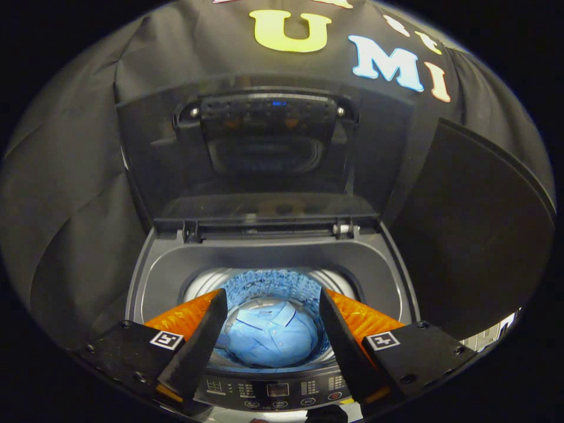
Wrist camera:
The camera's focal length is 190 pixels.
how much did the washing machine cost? can't tell from the photo
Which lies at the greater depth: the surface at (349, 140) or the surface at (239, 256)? the surface at (239, 256)
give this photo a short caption laundry in an open top-loading washer
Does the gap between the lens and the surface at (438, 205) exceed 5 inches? yes
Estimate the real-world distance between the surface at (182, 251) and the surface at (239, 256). 3.5 inches
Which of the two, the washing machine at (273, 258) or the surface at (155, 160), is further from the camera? the washing machine at (273, 258)
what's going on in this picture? a gripper with orange fingers is held over an open top-loading washing machine with light blue fabric inside, in front of a black backdrop with colorful letters.
